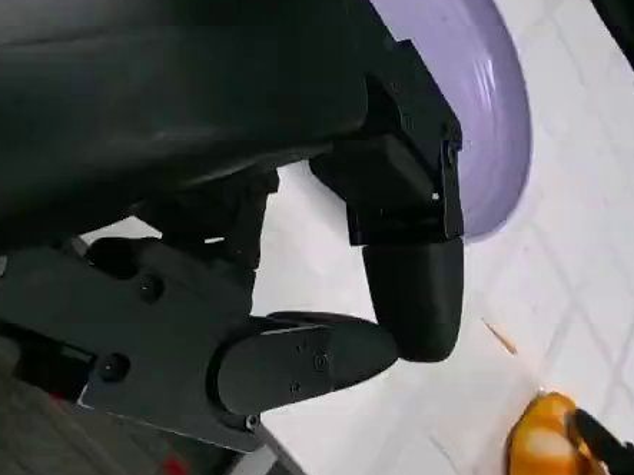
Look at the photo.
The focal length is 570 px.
Q1. What's the depth to the surface at (472, 119) in cm? Just the number.
A1. 38.1

Q2. Does the camera see the surface at (515, 96) at a greater distance than the surface at (286, 188)? Write 1 for yes and 0 for no.
A2. 1

Q3. Depth estimate for the surface at (487, 47), please. Answer in cm. Just the number.
A3. 39.5

